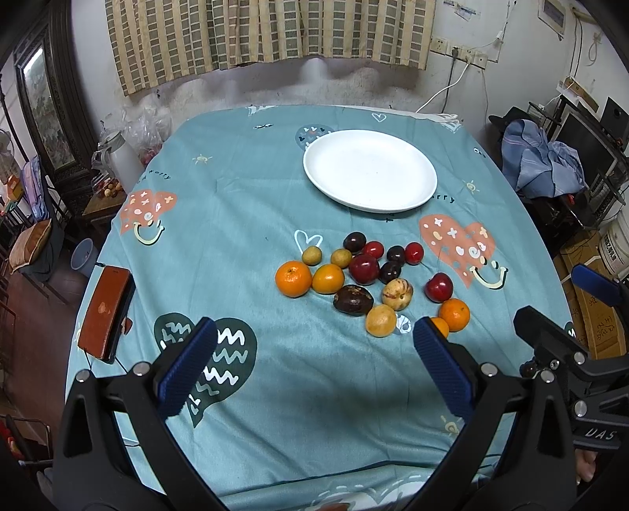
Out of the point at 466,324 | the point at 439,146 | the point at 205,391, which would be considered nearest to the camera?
the point at 205,391

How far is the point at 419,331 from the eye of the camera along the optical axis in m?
0.103

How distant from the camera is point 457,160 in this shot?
47.8cm

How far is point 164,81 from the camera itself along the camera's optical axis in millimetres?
754

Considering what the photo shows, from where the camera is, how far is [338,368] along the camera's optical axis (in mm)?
252

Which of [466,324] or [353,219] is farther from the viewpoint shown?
[353,219]

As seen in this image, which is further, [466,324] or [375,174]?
[375,174]

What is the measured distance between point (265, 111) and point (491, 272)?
26.83 inches

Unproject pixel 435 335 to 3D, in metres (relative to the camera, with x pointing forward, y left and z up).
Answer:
(0.089, -0.052, -0.037)

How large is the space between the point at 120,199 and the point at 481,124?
194.1cm

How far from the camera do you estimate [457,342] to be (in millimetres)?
261

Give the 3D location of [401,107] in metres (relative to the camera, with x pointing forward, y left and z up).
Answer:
(1.023, -0.445, 0.729)

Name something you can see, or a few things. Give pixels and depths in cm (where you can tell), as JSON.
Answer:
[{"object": "tablecloth", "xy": [243, 220], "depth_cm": 37.8}, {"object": "brown phone case", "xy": [104, 313]}]

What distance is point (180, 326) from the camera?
276 millimetres

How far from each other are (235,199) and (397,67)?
1.027 metres

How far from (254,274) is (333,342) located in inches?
5.50

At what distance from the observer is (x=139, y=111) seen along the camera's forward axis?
0.863m

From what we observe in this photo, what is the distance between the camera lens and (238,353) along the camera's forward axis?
10.13 inches
